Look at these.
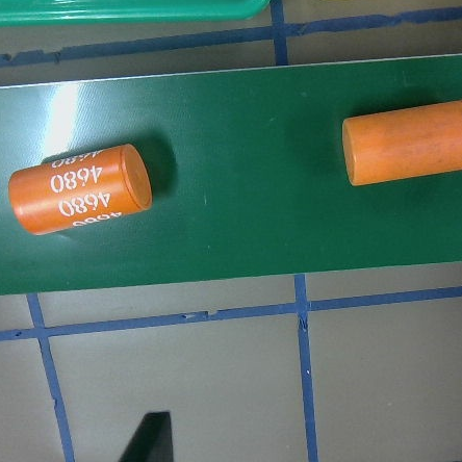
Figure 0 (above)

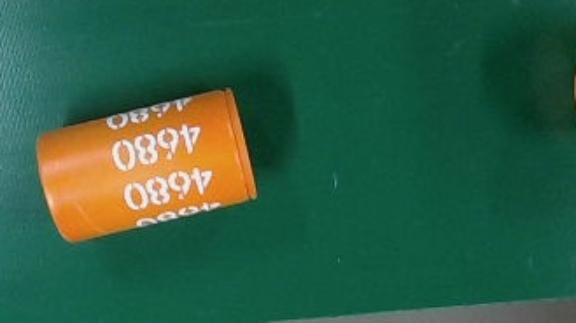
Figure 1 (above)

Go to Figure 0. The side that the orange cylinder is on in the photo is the left.
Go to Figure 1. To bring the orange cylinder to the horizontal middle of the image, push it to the right.
